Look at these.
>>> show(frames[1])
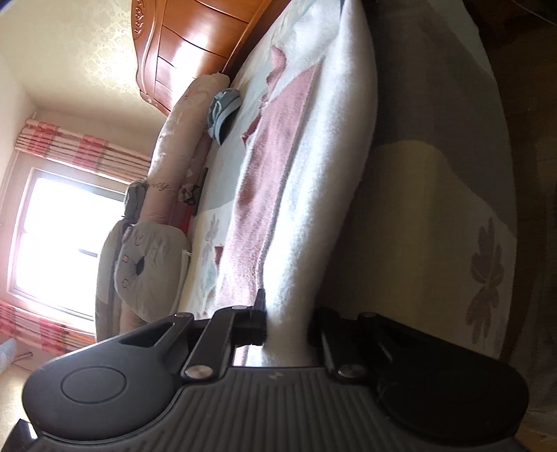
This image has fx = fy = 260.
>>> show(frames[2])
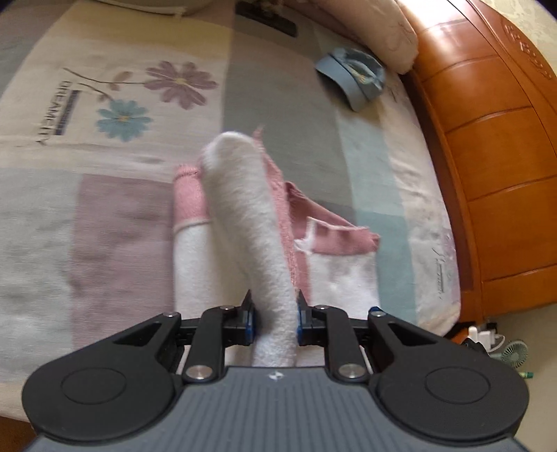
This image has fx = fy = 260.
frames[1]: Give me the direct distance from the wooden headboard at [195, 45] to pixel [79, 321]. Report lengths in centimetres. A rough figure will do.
roughly 270 centimetres
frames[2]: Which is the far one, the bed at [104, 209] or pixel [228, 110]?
pixel [228, 110]
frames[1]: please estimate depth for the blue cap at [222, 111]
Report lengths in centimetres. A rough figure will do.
roughly 68 centimetres
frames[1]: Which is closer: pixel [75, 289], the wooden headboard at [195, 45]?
the wooden headboard at [195, 45]
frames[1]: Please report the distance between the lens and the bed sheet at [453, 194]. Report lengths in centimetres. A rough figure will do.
roughly 11 centimetres
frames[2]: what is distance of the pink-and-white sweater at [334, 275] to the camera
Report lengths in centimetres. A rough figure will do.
roughly 35 centimetres
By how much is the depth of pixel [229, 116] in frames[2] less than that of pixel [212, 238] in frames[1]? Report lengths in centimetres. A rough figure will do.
16 centimetres
